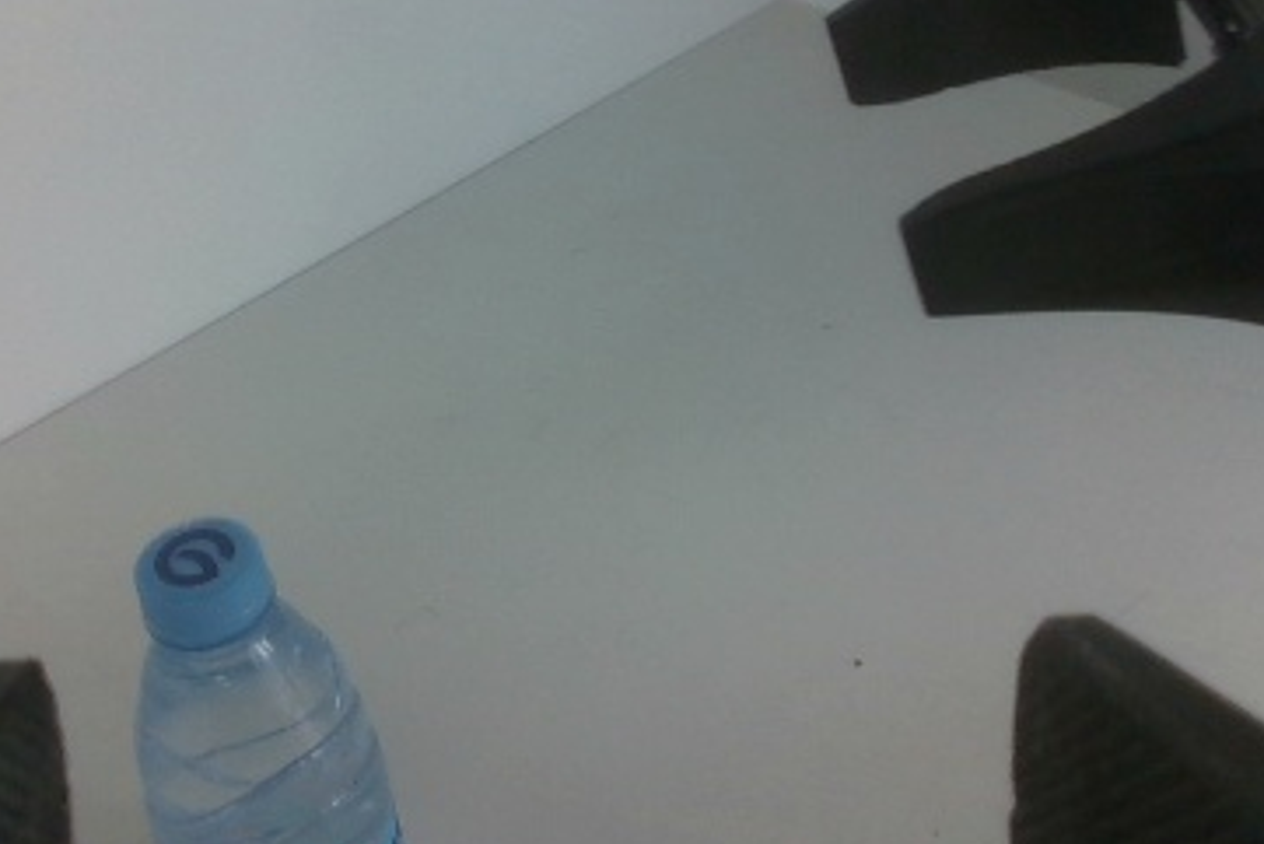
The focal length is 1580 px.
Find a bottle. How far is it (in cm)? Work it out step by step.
Location: (257, 737)
Endpoints: (143, 783), (368, 727)
Span in pixels = √((368 − 143)² + (783 − 727)²) = 232 px
Real span ≈ 5.8 cm
Distance from the camera = focal length × real span ÷ span in pixels = 1580 × 5.8 ÷ 232 = 39.5 cm
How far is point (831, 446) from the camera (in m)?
0.625
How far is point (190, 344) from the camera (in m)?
0.731
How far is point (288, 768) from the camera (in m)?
0.392
